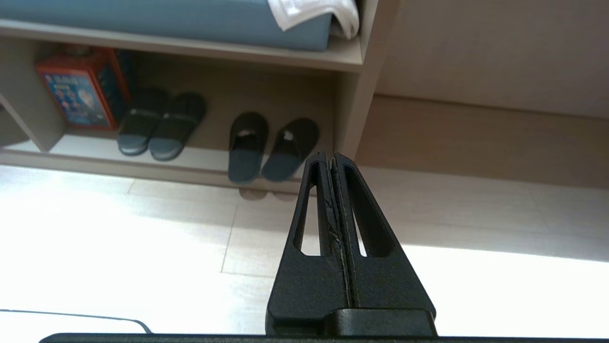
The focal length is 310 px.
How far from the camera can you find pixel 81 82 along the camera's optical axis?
78.2 centimetres

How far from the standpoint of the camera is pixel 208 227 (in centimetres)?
81.3

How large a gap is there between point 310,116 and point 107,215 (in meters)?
0.655

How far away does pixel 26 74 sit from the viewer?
74.8cm

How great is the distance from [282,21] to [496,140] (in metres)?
0.959

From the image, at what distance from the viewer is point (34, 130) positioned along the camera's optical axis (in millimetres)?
783

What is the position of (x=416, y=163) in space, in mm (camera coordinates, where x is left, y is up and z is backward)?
(-371, 28, -1018)

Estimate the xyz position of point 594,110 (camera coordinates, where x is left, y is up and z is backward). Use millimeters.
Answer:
(-1170, 247, -1223)

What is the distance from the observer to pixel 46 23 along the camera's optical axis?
578mm

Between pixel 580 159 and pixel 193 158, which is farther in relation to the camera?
pixel 580 159

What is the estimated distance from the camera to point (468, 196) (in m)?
0.951

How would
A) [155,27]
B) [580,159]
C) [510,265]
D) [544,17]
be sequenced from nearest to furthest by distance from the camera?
[155,27] → [510,265] → [544,17] → [580,159]

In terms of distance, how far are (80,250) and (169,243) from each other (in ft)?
0.684

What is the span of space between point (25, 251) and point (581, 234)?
150.9 cm

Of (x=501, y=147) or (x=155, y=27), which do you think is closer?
(x=155, y=27)

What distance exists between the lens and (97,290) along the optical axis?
27.10 inches

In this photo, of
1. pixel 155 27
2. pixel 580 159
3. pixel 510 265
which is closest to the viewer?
pixel 155 27

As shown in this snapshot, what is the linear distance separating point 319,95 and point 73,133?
2.521 feet

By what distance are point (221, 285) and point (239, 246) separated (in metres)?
0.107

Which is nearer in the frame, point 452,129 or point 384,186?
point 384,186

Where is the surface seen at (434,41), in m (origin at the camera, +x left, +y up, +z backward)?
(-0.443, 0.449, -1.045)

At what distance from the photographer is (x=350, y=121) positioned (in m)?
0.685

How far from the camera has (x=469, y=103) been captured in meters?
1.231
